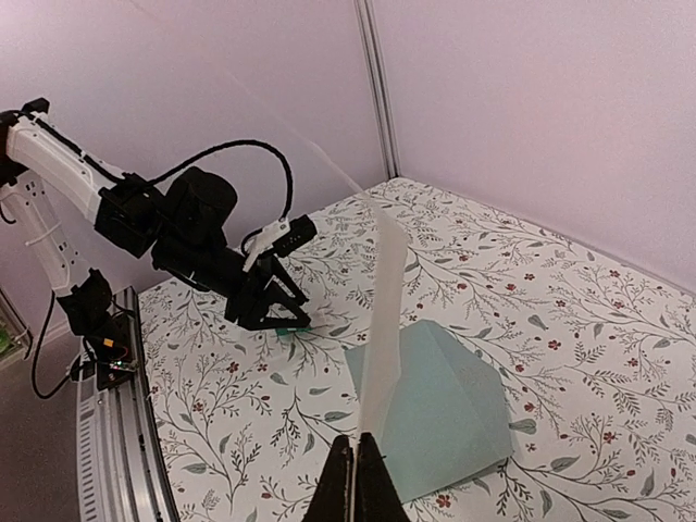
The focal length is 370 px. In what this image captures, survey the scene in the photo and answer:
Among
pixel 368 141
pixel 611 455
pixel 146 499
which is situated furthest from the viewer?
pixel 368 141

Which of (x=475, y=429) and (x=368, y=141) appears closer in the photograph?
(x=475, y=429)

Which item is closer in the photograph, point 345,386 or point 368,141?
point 345,386

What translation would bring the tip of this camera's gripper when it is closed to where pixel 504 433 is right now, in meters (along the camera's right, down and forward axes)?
(0.156, 0.125, 0.233)

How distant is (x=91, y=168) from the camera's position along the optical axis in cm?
35.5

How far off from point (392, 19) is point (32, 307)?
1050mm

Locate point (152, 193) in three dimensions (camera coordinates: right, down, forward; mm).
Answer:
(-233, -78, 393)

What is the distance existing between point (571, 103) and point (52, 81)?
3.052ft

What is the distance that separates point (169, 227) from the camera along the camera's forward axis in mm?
376

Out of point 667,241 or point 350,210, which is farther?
point 350,210

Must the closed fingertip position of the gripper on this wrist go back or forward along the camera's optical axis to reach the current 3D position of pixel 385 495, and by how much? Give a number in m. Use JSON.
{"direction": "back", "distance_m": 0.030}

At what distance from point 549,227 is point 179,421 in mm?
693

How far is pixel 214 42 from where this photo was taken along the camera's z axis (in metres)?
0.646

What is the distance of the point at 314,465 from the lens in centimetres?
34.1

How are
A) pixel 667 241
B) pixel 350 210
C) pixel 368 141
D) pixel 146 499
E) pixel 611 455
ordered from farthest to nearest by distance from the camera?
pixel 368 141
pixel 350 210
pixel 667 241
pixel 146 499
pixel 611 455

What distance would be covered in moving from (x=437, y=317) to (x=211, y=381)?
0.325m

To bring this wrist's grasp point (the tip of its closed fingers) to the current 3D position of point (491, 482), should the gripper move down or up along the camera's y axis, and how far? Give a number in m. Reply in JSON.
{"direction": "down", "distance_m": 0.158}

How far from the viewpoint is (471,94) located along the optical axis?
65.7 cm

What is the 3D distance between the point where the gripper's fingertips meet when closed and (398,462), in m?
0.283

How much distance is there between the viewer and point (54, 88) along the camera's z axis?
504mm

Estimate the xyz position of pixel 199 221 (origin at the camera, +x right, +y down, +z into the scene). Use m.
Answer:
(-0.156, -0.039, 0.365)

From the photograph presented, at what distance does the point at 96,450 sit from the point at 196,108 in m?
0.651

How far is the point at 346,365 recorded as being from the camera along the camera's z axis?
0.454 m

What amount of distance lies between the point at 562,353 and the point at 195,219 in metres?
0.449

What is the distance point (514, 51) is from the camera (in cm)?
52.7

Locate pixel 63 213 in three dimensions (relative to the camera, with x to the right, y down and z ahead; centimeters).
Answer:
(-59.4, -9.3, 60.9)

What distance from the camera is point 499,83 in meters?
0.590
